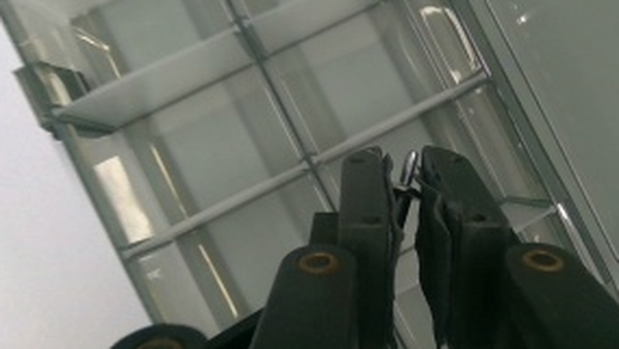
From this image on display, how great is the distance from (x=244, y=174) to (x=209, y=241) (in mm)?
29

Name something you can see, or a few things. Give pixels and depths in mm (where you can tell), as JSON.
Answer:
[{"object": "small screw", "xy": [405, 176]}, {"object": "compartment box", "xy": [226, 100], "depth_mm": 190}]

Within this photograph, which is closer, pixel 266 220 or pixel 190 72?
pixel 190 72

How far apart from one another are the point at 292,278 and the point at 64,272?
0.159 m

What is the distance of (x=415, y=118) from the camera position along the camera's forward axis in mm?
185

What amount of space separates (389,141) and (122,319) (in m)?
0.126

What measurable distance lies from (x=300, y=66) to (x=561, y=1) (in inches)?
4.27

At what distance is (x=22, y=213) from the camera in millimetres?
196

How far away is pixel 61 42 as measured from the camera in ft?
0.635

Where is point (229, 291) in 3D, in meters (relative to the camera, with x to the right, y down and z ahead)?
(-0.031, 0.046, 0.191)

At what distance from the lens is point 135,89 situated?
161 mm

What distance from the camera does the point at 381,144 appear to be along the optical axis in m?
0.188

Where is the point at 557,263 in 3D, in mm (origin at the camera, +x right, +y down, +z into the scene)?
(36, 13, 66)

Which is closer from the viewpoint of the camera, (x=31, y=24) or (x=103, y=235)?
(x=31, y=24)

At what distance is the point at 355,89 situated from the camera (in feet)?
0.616

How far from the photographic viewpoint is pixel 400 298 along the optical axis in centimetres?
19.0

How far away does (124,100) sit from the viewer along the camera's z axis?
166mm
